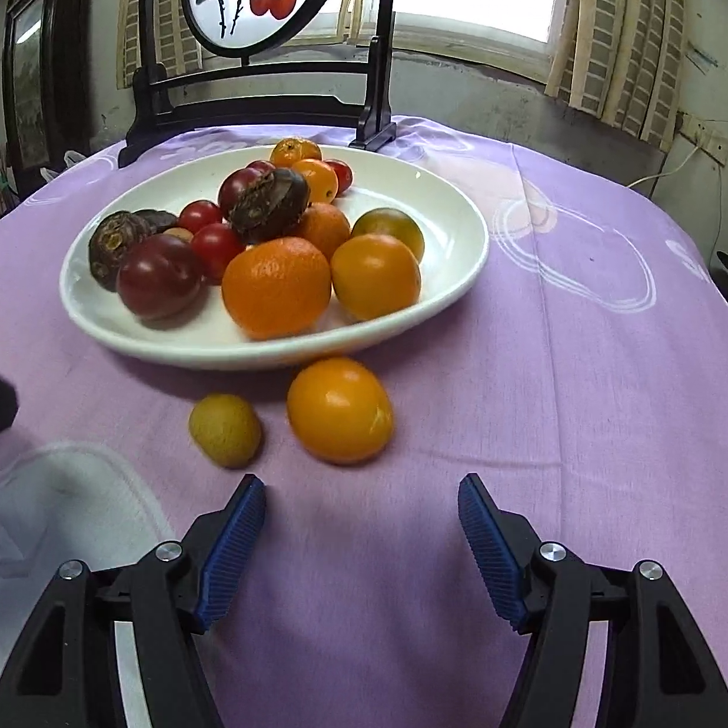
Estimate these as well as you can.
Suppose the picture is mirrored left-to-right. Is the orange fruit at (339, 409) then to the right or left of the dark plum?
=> left
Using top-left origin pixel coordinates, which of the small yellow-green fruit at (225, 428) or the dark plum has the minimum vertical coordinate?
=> the dark plum
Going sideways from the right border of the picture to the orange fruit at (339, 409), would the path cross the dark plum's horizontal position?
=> no
